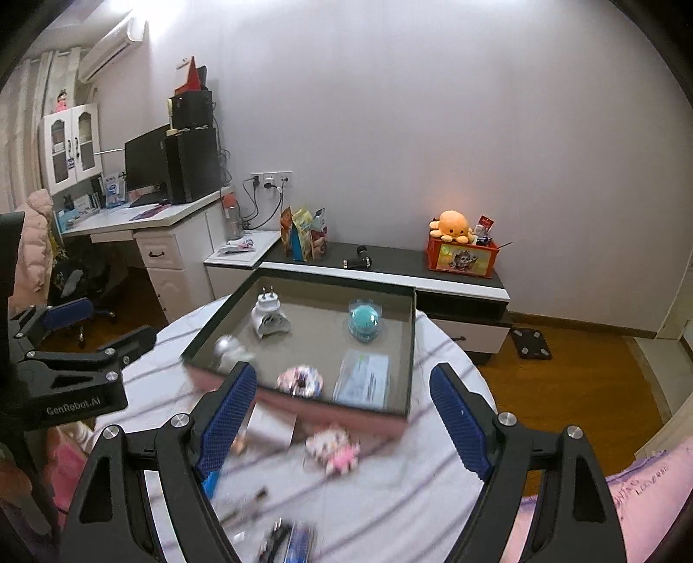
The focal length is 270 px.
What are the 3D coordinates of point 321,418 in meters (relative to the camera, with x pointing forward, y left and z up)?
(0.267, 0.021, -0.130)

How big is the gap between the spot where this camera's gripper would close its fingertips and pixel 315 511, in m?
0.19

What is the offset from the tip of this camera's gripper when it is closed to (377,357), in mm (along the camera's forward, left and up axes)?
(195, -43, -39)

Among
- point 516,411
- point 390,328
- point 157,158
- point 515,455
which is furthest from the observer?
point 157,158

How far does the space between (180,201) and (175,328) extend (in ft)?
3.28

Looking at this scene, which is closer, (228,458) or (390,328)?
(228,458)

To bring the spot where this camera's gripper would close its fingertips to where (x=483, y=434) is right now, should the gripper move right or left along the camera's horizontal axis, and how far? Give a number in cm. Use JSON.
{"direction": "right", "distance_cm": 4.4}

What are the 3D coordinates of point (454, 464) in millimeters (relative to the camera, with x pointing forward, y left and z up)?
(230, -124, -183)

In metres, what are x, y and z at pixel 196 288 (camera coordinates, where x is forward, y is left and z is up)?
(1.193, 0.719, 0.041)

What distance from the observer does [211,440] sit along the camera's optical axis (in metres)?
0.07

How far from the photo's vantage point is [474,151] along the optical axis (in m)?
1.03

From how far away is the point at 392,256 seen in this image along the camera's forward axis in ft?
4.30

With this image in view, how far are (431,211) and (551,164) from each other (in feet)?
2.47

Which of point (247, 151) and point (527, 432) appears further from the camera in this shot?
point (247, 151)

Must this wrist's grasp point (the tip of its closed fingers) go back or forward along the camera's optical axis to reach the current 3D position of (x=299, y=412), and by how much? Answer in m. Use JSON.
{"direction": "forward", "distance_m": 0.140}

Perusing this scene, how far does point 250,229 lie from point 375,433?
1457 millimetres

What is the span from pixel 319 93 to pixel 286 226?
693 mm

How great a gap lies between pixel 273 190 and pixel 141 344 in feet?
4.47

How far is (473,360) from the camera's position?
123.0cm

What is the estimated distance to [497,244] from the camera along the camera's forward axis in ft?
4.14

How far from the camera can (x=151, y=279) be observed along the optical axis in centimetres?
114.8

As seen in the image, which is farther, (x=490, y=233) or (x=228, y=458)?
(x=490, y=233)

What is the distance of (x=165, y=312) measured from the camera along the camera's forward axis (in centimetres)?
128.1

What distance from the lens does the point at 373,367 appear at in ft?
1.02

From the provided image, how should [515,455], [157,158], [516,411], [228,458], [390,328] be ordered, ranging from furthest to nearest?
[157,158] > [516,411] > [390,328] > [228,458] > [515,455]

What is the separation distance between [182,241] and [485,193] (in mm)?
1471

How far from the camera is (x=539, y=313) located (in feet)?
4.64
